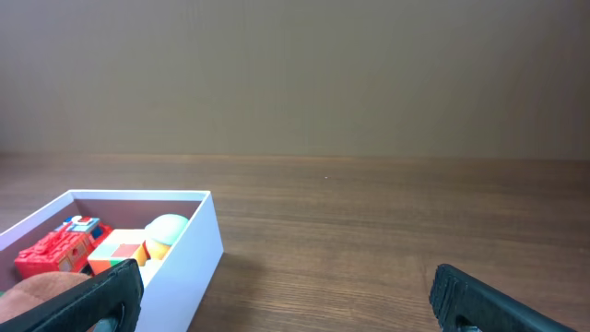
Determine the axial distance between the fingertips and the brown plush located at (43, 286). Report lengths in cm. 9.8cm
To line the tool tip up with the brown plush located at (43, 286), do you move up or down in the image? down
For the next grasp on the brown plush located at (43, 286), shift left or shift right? left
